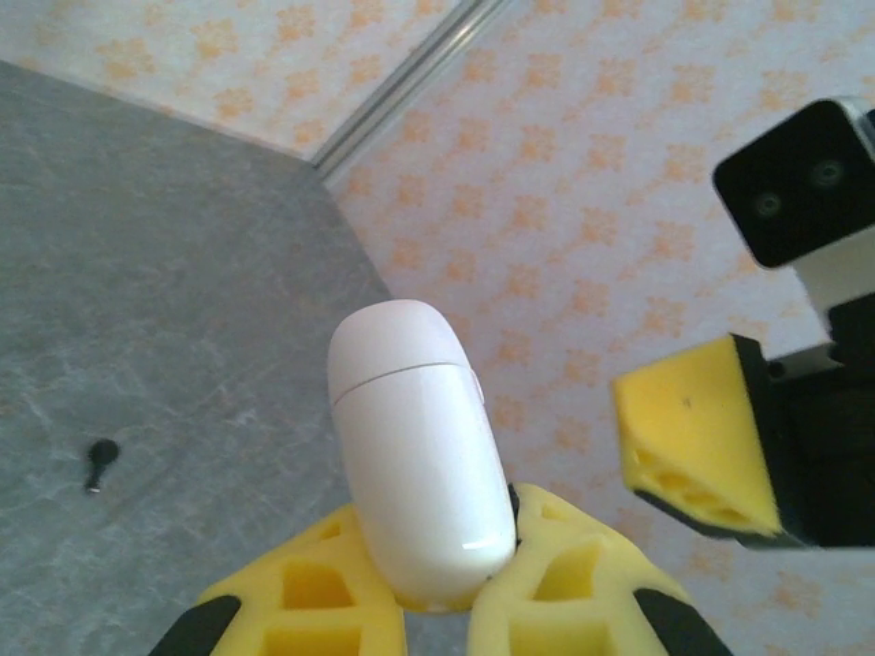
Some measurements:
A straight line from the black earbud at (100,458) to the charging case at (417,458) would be 33.5 cm long.
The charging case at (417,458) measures 2.0 cm across.
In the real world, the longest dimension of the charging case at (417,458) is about 3.9 cm.
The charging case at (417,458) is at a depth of 6.4 cm.
